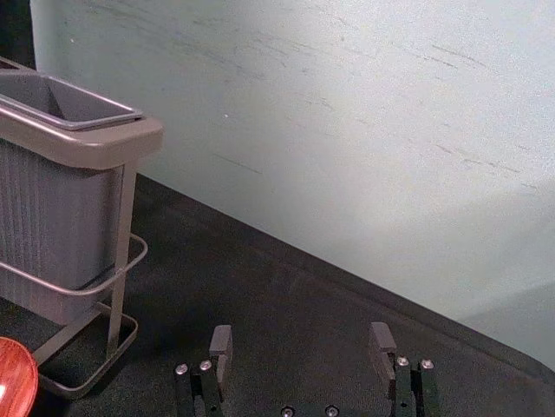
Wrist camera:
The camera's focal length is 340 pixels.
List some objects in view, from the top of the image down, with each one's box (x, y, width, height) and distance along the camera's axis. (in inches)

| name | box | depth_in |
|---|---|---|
| gray metal rack | [0, 58, 163, 341] | 5.3 |
| gray plastic bin | [0, 69, 162, 255] | 5.2 |

